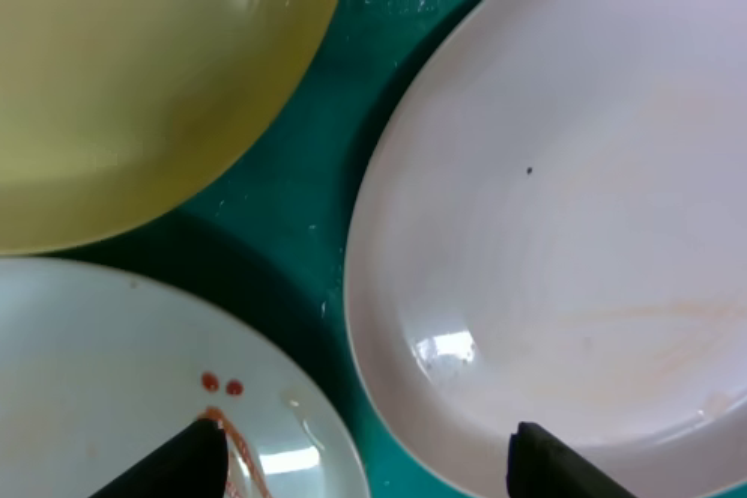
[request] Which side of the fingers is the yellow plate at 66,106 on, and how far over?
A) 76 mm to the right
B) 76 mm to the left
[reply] B) 76 mm to the left
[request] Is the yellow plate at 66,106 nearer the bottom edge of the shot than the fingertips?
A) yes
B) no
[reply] B) no
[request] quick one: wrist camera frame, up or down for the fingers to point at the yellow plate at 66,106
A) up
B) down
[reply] A) up
